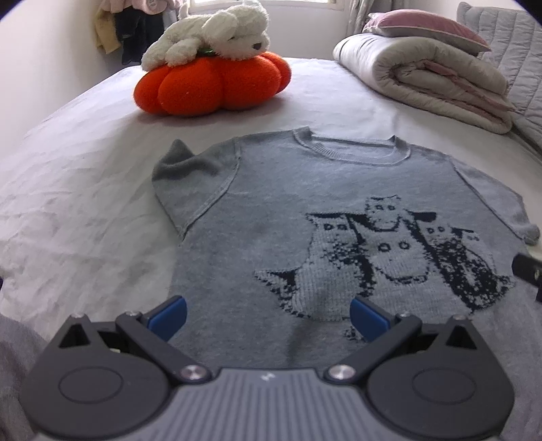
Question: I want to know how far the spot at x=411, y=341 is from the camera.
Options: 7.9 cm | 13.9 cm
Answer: 7.9 cm

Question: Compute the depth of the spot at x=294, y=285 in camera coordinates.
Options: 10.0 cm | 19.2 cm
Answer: 19.2 cm

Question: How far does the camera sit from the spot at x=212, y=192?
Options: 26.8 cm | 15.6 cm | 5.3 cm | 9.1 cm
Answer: 26.8 cm

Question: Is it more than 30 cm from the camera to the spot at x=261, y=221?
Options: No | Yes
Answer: No

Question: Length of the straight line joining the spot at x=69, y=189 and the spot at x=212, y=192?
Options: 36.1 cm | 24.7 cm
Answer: 24.7 cm

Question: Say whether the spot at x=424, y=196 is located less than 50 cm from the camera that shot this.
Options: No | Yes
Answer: Yes

